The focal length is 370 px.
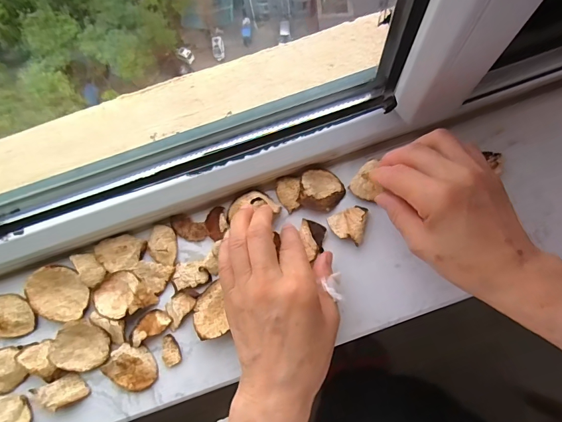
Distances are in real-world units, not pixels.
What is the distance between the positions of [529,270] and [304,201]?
0.179 m

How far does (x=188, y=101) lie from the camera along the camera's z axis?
420 mm

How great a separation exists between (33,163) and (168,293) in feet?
0.723

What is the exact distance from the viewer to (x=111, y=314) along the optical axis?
12.78 inches

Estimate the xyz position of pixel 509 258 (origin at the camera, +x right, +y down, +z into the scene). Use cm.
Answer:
(14.6, 3.0, 23.4)

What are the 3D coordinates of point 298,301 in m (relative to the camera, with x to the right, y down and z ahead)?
(0.012, 0.061, 0.253)

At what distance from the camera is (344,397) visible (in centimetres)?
99.1

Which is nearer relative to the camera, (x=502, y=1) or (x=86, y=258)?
(x=502, y=1)

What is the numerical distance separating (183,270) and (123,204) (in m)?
0.078

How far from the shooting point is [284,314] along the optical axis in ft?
0.836

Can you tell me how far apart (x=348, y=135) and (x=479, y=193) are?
0.427ft

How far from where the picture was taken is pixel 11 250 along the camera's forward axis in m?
0.324

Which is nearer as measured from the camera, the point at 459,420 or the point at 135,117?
the point at 135,117

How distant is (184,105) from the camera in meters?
0.418

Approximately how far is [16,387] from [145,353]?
0.115 metres

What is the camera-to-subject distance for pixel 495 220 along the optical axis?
0.237m

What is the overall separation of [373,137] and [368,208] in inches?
2.52

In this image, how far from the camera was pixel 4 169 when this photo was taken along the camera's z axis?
0.418 meters

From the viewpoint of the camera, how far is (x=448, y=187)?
23.5 cm

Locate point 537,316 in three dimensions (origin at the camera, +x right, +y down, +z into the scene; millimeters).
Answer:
(160, 66, 228)

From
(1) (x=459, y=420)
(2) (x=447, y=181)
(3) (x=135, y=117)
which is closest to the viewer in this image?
(2) (x=447, y=181)

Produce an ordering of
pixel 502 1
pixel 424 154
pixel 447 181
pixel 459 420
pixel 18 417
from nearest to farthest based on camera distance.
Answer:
1. pixel 502 1
2. pixel 447 181
3. pixel 424 154
4. pixel 18 417
5. pixel 459 420

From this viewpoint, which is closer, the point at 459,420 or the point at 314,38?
the point at 314,38
